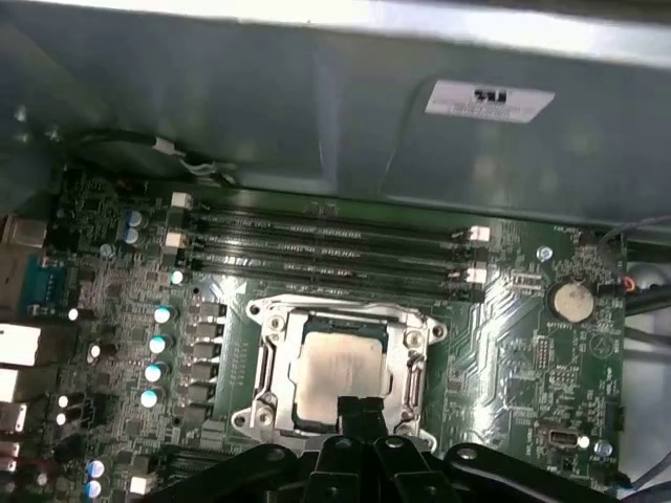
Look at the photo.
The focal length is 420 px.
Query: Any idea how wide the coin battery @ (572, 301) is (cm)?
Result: Approximately 2.3 cm
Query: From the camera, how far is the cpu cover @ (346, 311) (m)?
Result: Approximately 0.211 m
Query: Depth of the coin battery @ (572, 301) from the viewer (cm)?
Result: Approximately 20.8 cm
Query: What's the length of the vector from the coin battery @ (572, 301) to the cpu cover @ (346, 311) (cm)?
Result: Approximately 11.4 cm
